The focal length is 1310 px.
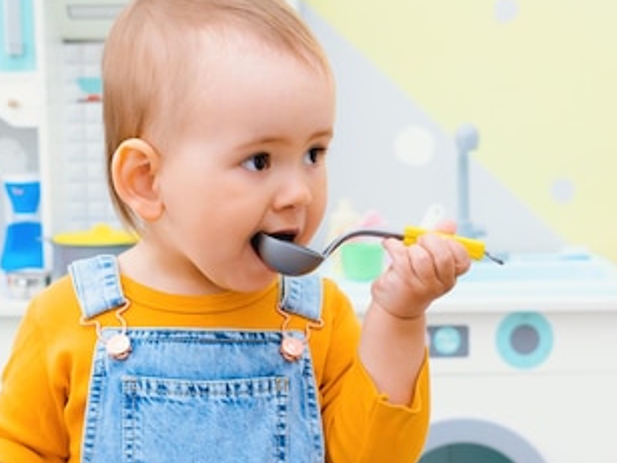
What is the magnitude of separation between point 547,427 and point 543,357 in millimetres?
103

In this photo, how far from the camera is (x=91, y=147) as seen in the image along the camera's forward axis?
2.14 m

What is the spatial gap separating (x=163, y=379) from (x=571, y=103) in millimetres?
1389

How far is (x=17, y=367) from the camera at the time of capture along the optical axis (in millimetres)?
959

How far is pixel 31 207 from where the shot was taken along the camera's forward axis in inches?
79.2

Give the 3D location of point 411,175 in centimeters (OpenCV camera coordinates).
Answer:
(17, -9, 219)

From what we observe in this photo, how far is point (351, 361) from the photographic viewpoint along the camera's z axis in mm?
996

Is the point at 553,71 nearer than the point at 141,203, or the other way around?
the point at 141,203

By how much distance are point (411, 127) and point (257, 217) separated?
1.34 metres

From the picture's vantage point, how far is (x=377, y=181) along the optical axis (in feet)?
7.19

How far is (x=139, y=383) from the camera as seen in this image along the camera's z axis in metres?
0.92

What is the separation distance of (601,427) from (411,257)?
110cm

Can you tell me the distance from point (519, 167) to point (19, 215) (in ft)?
2.69

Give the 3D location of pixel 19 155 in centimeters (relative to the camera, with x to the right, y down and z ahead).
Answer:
(-48, -13, 218)

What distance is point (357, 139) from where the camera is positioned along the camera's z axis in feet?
7.16

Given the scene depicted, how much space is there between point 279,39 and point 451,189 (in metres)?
1.34

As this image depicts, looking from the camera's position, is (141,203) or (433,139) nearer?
(141,203)

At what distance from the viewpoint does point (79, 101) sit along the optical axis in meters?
2.14

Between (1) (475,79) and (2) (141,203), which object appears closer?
(2) (141,203)

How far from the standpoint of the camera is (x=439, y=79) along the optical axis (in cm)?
217

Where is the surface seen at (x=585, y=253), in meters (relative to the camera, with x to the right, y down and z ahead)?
(0.45, 0.04, 2.11)
